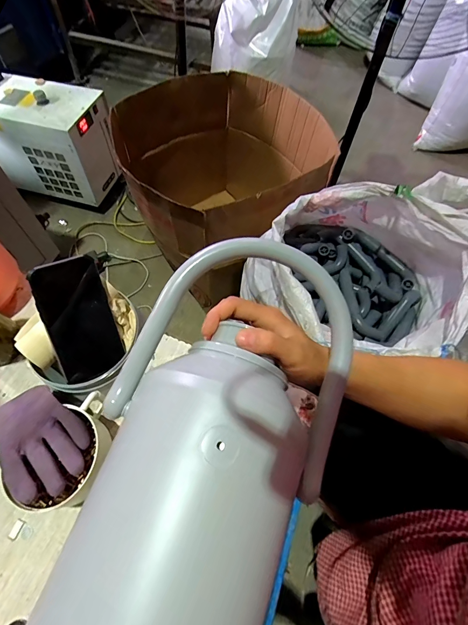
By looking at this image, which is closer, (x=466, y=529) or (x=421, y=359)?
(x=421, y=359)

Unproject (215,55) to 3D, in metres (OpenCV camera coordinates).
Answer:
(-0.098, -1.345, 1.595)

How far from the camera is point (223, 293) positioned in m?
1.11

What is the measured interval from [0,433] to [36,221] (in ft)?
3.35

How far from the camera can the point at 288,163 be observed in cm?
123.0

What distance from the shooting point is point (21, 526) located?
413 mm

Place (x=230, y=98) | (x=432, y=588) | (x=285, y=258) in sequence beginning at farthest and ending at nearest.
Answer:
(x=230, y=98) > (x=432, y=588) > (x=285, y=258)

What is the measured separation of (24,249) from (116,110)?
1.896 ft

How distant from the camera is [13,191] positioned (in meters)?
1.02

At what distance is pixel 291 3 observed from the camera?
1.33m

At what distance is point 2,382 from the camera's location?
1.605 feet

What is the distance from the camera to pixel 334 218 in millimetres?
830

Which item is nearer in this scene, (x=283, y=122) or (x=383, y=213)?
(x=383, y=213)

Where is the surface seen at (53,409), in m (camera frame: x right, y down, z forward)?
(-0.217, 0.114, 0.396)

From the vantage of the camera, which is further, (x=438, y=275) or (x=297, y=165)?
(x=297, y=165)

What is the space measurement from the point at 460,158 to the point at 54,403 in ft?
7.00

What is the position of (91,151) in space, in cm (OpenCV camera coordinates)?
(-61.1, -69.1, 132.4)

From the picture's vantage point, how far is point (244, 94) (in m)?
1.13

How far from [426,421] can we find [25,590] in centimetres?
49.6

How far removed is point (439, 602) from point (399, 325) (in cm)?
45.0

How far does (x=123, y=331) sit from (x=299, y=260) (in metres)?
0.29

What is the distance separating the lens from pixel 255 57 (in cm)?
138.3

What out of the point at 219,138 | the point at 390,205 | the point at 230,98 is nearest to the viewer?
the point at 390,205
